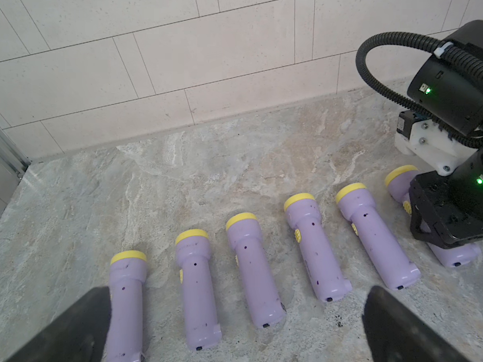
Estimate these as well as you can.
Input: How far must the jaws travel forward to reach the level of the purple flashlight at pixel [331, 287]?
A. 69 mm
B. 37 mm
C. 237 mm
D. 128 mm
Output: D
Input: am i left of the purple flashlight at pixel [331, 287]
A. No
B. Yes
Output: B
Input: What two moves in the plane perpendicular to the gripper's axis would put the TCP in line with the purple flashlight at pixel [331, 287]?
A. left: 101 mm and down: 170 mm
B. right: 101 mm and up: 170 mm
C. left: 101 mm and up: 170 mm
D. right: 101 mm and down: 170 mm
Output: D
